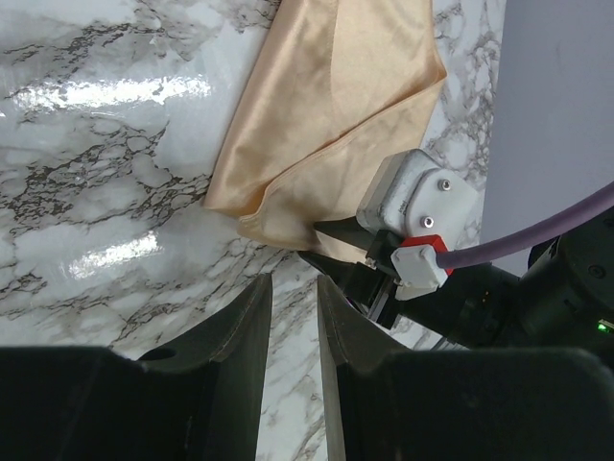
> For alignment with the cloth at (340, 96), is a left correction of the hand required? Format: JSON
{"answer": false}
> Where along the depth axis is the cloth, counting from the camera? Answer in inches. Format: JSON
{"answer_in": 13.0}
